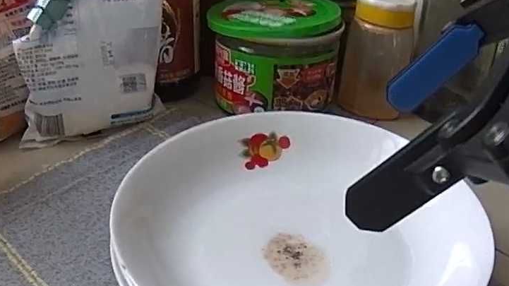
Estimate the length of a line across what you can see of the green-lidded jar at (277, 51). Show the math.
Real span ≈ 9.3 cm
Opposite edges: (215, 54), (338, 50)
Span in the image = √((338 − 215)² + (54 − 50)²) = 123 px
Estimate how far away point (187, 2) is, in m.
0.387
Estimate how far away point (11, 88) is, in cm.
36.9
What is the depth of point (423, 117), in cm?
41.2
